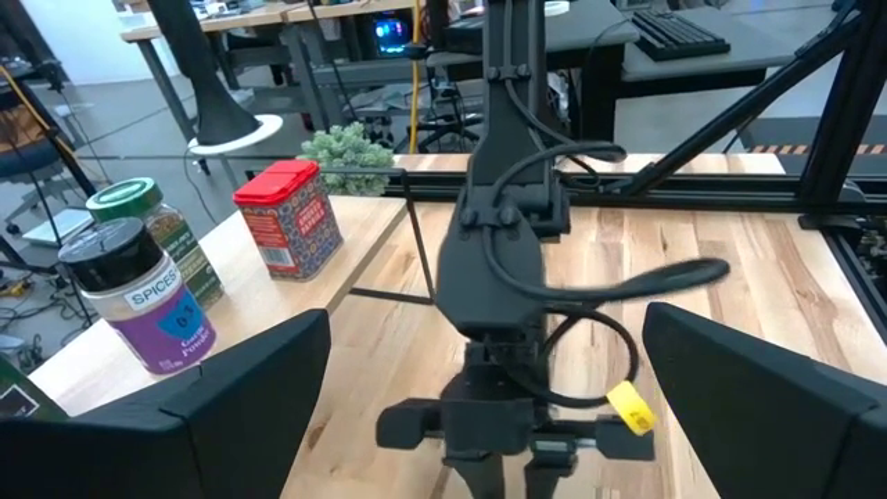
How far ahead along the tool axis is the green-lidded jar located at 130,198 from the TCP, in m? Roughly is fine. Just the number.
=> 0.20
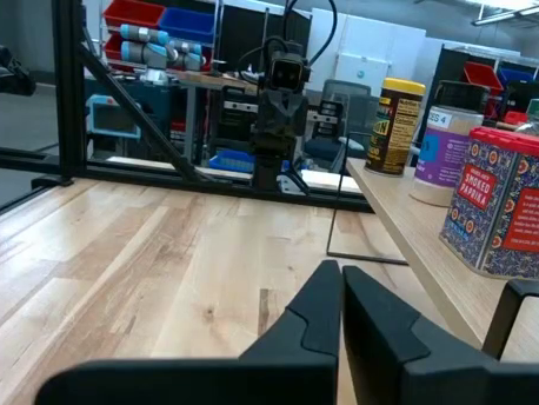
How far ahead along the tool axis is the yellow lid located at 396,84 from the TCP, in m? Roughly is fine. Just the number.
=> 0.35
